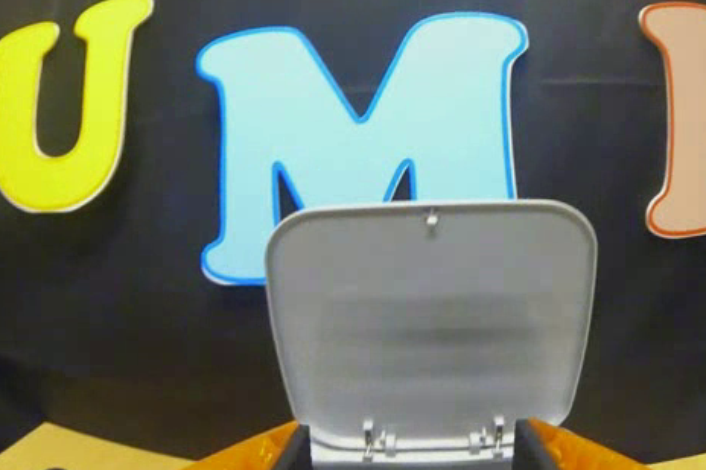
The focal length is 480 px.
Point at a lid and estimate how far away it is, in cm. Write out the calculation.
Location: (429, 295)
Edge pixels: (273, 326), (590, 320)
Apparent size = sqrt((590 - 273)^2 + (326 - 320)^2) = 317 px
Real size: about 19.0 cm
Depth = focal length * real size / apparent size = 480 * 19.0 / 317 = 28.8 cm
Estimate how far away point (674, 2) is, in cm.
42.8
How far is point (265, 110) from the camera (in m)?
0.451
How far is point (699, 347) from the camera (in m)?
0.525
